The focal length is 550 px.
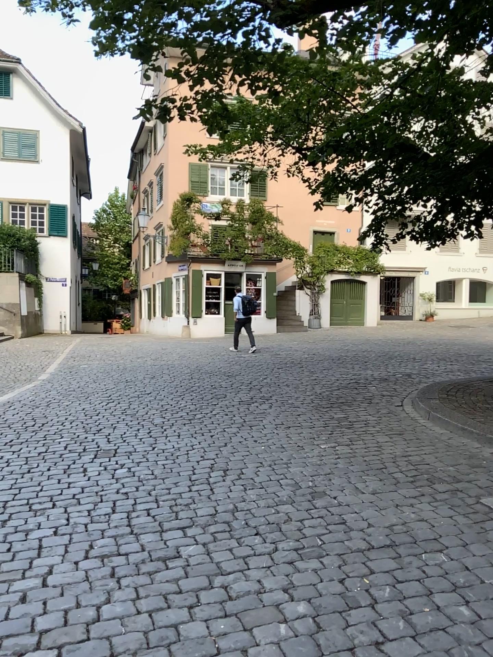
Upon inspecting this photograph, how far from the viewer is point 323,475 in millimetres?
4250

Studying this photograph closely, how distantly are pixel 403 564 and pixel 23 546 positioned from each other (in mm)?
2116

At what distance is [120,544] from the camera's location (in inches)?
123

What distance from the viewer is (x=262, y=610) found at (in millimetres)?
2459

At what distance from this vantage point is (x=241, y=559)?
293 cm

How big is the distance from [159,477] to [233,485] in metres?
0.61

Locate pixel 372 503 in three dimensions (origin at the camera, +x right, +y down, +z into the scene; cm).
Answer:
(85, 120, 369)

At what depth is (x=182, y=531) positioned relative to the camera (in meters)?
3.30

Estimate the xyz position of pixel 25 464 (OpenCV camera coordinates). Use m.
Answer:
(-1.84, 1.15, 4.53)

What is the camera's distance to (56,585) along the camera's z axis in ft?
8.86

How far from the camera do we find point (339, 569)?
9.23 feet

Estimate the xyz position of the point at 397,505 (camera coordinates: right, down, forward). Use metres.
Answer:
(1.01, 1.20, 3.64)

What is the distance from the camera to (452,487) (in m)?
3.95

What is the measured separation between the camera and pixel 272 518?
3.46 m
